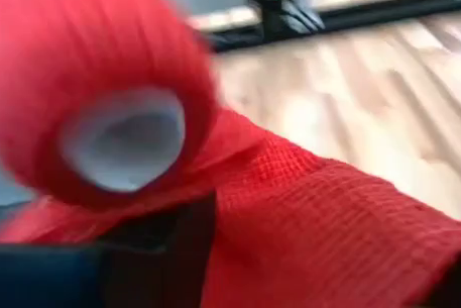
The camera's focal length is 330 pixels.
**To make the white core at (119, 136)'s bounding box enclose the flat strip at (342, 217) as well, do you extend it on the left or right side?**
Right.

**If the white core at (119, 136) were pushed directly away from the centre of the photo, which way would it move in the image, right or left?**
Left.

